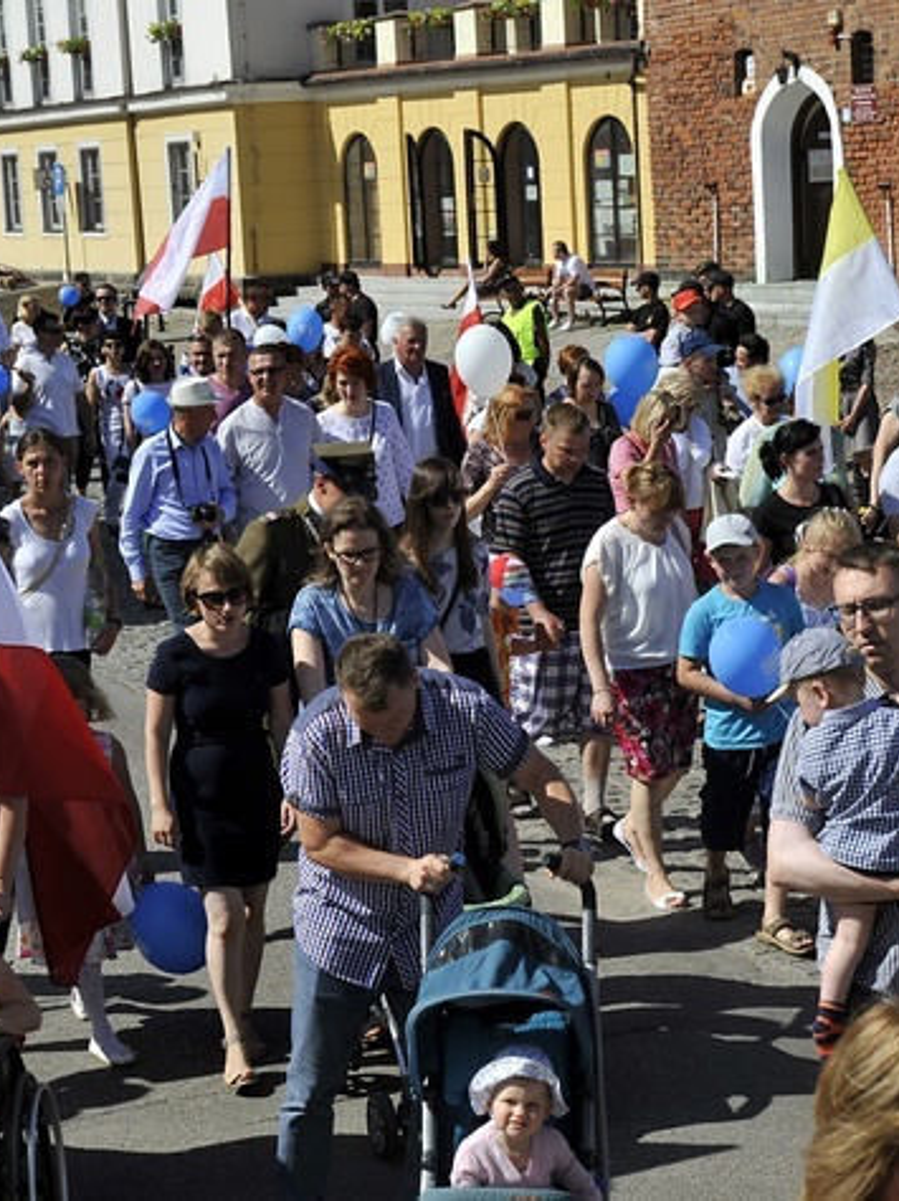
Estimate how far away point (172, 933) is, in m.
7.246
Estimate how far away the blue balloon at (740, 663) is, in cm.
818.8
